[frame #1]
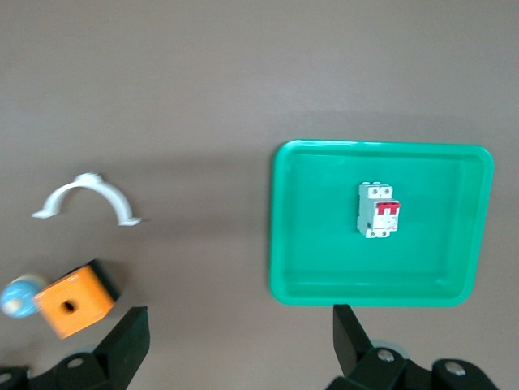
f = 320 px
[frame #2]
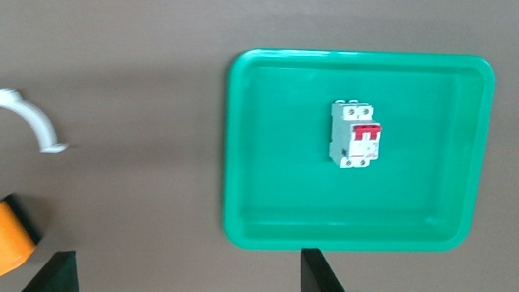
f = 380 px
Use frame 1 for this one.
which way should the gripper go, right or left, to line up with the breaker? Right
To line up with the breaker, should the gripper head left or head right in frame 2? Right
